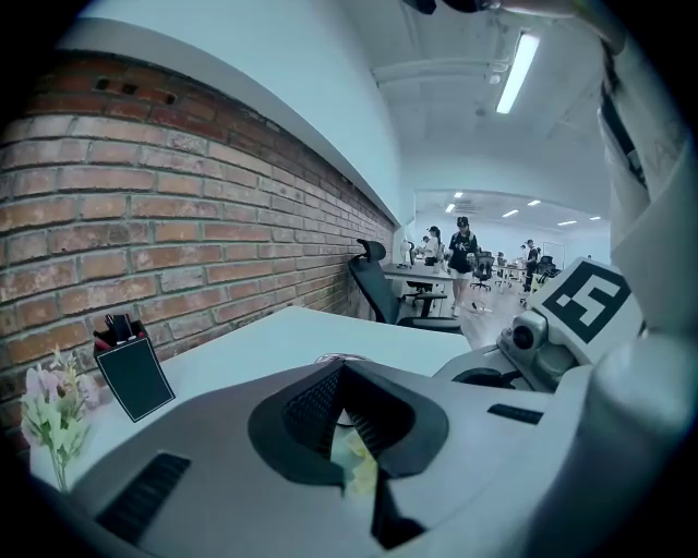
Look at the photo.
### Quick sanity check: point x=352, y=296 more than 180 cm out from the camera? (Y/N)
N

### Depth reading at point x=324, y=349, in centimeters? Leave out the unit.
37.2

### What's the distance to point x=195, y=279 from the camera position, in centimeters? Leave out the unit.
33.7

